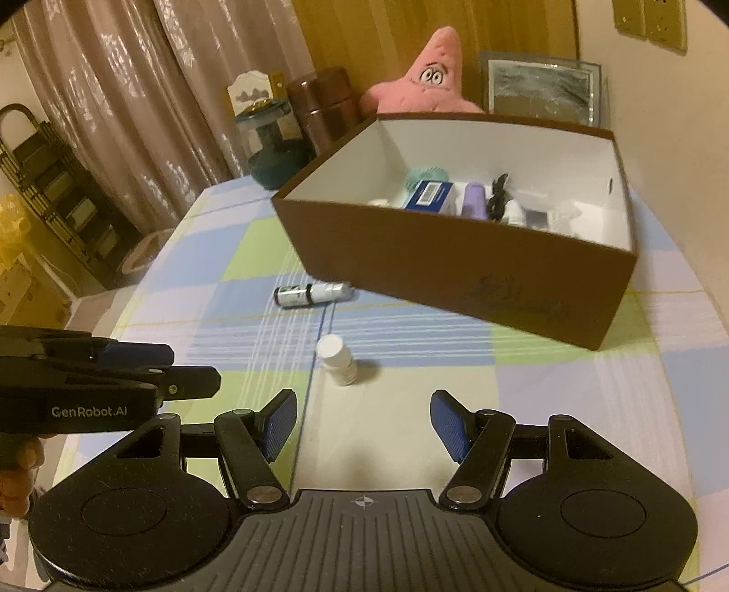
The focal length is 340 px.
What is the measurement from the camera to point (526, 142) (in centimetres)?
36.1

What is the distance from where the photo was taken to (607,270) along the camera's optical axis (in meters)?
0.19

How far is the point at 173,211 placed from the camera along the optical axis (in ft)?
5.73

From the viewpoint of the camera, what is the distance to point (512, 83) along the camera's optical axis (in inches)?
17.31

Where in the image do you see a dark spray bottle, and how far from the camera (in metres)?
(312, 293), 0.372 metres

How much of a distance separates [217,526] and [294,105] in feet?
1.95

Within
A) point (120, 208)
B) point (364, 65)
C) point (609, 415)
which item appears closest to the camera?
point (609, 415)

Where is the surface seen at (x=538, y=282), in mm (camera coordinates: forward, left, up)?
(239, -136, 26)

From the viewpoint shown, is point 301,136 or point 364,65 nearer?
point 364,65

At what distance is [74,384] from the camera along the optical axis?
0.10 metres

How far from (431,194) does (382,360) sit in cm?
18.7

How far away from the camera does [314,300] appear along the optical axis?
0.37 m

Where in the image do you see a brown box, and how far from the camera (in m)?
(460, 278), 0.282 m

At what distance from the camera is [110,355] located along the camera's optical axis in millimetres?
164

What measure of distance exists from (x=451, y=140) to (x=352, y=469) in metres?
0.42

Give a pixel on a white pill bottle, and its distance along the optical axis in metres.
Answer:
(338, 359), 0.281 metres

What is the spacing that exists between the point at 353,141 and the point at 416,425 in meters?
0.36

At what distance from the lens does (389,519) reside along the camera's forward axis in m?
0.05

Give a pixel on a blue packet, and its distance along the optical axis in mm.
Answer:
(431,194), 355 mm

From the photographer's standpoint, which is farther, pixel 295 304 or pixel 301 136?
pixel 301 136

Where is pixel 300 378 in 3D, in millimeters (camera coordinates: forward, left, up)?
(327, 62, -61)
